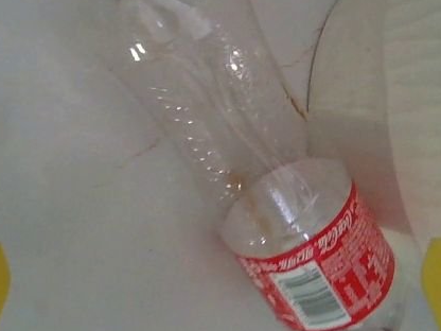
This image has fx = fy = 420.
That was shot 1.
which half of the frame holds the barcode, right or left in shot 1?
Right
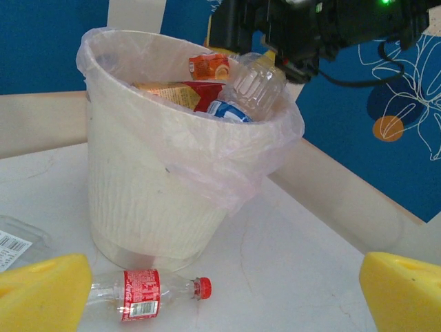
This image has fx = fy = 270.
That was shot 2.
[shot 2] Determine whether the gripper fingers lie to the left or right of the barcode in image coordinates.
Right
